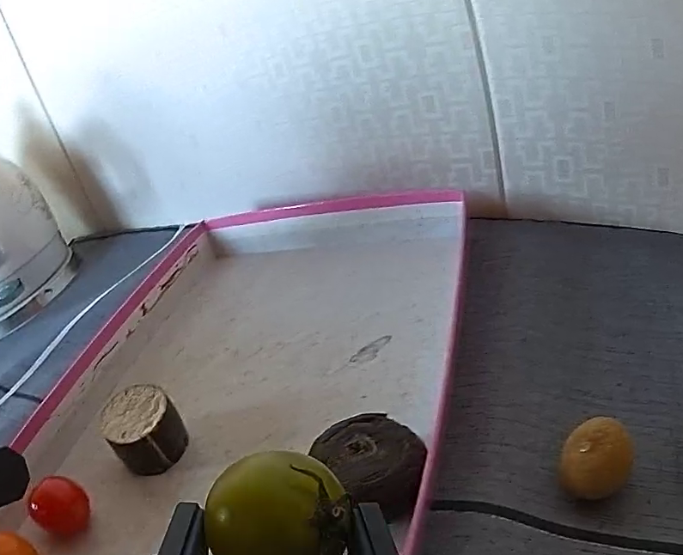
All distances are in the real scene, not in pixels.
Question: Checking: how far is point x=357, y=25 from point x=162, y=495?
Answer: 27.7 centimeters

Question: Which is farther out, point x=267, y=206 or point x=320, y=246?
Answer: point x=267, y=206

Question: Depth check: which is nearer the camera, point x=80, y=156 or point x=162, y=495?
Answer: point x=162, y=495

